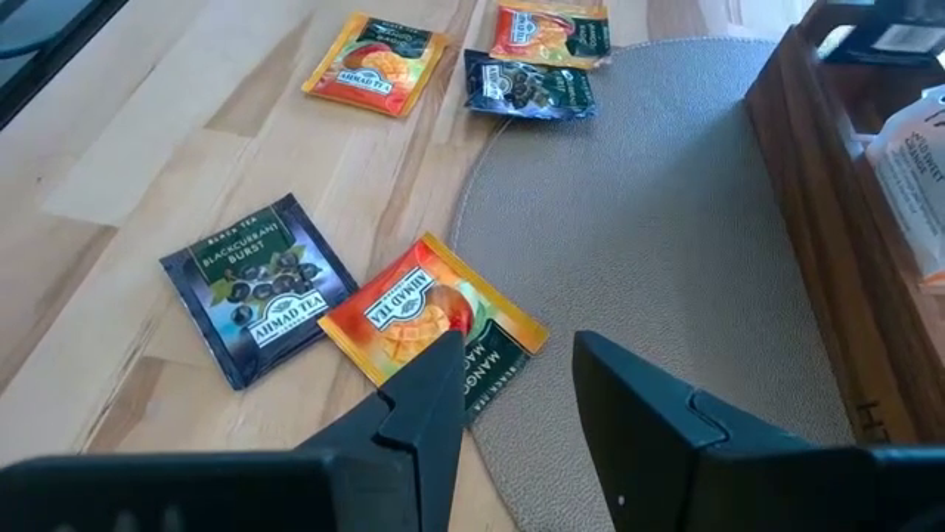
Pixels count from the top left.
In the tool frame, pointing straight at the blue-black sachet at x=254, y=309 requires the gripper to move down.
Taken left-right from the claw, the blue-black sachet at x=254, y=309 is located 11 centimeters left.
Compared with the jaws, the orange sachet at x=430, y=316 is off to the left.
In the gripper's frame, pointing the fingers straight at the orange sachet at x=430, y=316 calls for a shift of 3 centimeters left and 4 centimeters down.
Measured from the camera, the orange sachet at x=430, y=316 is 21 centimeters away.
